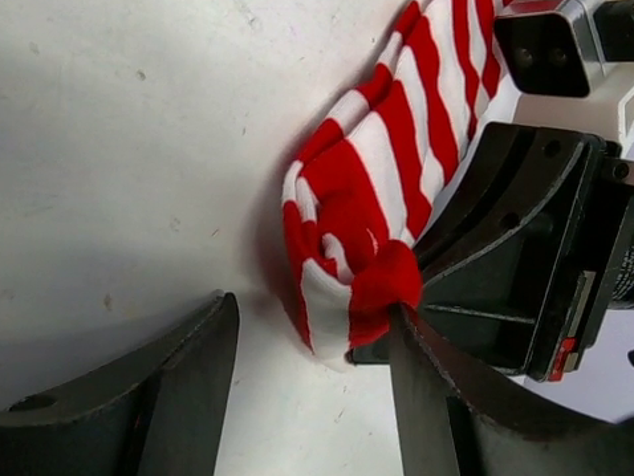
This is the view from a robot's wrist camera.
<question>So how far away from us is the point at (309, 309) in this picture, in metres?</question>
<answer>0.163 metres.</answer>
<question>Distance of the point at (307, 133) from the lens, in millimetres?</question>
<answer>160 millimetres.</answer>
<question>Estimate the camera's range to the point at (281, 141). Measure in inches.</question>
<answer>6.1 inches.</answer>
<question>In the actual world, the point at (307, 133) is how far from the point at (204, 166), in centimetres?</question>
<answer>4.0 centimetres.</answer>
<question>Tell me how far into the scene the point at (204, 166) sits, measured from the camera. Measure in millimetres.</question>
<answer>133 millimetres.</answer>
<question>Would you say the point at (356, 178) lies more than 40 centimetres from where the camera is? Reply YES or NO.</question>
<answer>NO.</answer>
